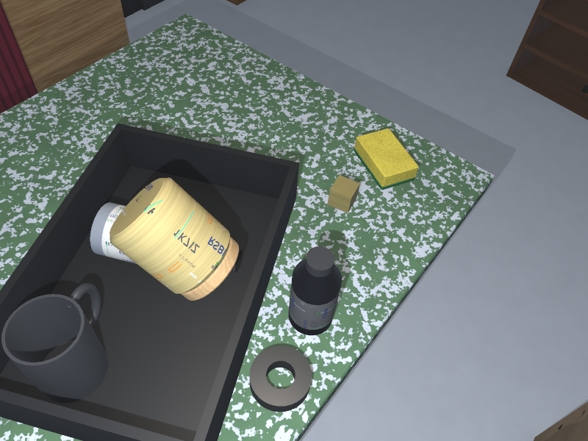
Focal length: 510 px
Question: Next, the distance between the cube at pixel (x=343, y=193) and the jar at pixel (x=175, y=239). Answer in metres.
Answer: 0.286 metres.

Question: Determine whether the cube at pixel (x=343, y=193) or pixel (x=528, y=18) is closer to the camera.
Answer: The cube at pixel (x=343, y=193).

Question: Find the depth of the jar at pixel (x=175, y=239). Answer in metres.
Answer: 0.503 metres.

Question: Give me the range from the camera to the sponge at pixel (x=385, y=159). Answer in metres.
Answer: 0.764 metres.

